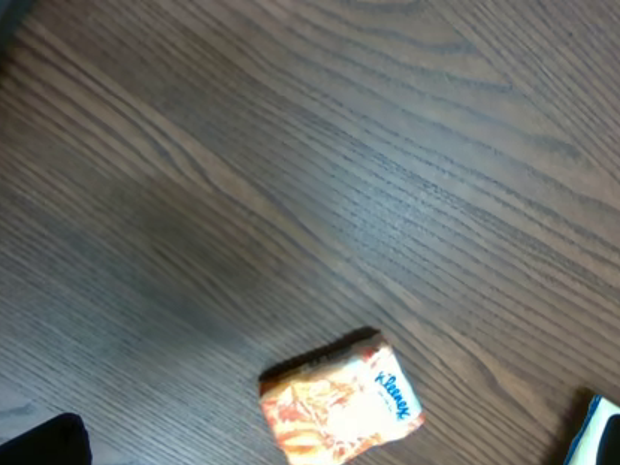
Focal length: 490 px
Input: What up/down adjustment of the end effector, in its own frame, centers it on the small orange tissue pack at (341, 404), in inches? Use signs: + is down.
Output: 3.8
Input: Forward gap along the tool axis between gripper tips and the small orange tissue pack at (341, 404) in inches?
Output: 4.8
